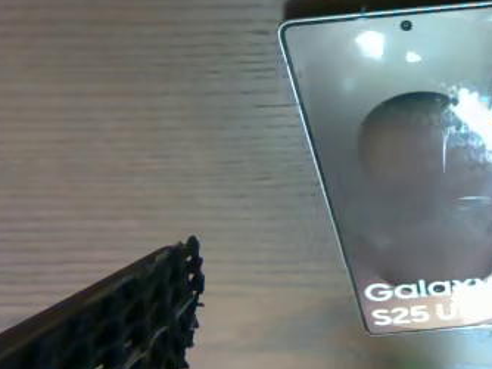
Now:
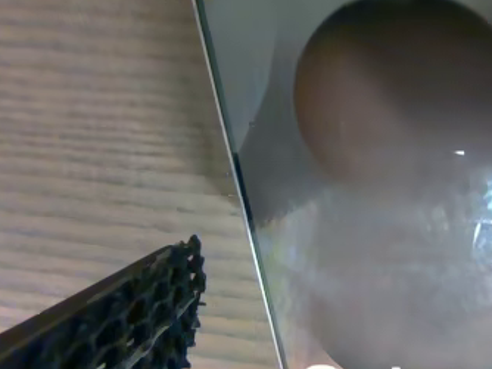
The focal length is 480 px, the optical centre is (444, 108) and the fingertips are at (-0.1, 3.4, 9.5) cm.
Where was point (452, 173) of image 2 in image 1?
[448, 174]
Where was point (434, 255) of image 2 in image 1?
[440, 217]
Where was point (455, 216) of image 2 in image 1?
[451, 195]
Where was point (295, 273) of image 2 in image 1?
[359, 234]
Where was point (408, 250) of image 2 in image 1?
[425, 215]
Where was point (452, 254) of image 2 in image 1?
[450, 215]
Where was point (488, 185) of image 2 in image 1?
[467, 180]
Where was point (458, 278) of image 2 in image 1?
[455, 227]
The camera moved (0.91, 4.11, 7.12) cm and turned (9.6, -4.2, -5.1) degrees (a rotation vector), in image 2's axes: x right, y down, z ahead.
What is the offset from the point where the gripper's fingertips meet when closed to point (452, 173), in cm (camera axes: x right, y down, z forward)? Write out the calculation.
Same point in image 1: (448, 174)
Lens distortion: small
Without the rotation = (448, 174) rotated by (-9.6, 4.2, 5.1) degrees = (474, 261)
Shift in y = 261 − 173 = 88 px
Pixels from centre = 261 − 108 = 153 px
Depth = (focal length × move down − pixels from centre × move ahead) ÷ shift = (480 × 4.11 − 153 × 7.12) ÷ 88 = (1972.8 − 1089.36) ÷ 88 = 883.44 ÷ 88 = 10.0 cm
Right of the camera = (x − centre x) × depth ÷ focal length = (452 − 444) × 10.0 ÷ 480 = 0.2 cm
Down from the camera = (y − centre y) × depth ÷ focal length = (173 − 108) × 10.0 ÷ 480 = 1.4 cm
Offset = (right, down, depth) − fingertips = (0.2, 1.4, 10.0) − (-0.1, 3.4, 9.5) = (0.3, -2.0, 0.5) cm
Is that point where the fingertips would close? maybe
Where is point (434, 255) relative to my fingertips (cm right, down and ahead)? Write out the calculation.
Same point in image 1: (440, 217)
Lens distortion: small
Without the rotation = (440, 217) rotated by (-9.6, 4.2, 5.1) degrees = (462, 307)
Shift in y = 307 − 255 = 52 px
Pixels from centre = 307 − 108 = 199 px
Depth = (focal length × move down − pixels from centre × move ahead) ÷ shift = (480 × 4.11 − 199 × 7.12) ÷ 52 = (1972.8 − 1416.88) ÷ 52 = 555.92 ÷ 52 = 10.7 cm
Right of the camera = (x − centre x) × depth ÷ focal length = (434 − 444) × 10.7 ÷ 480 = -0.2 cm
Down from the camera = (y − centre y) × depth ÷ focal length = (255 − 108) × 10.7 ÷ 480 = 3.3 cm
Offset = (right, down, depth) − fingertips = (-0.2, 3.3, 10.7) − (-0.1, 3.4, 9.5) = (-0.1, -0.1, 1.2) cm
Is that point where the fingertips would close? maybe
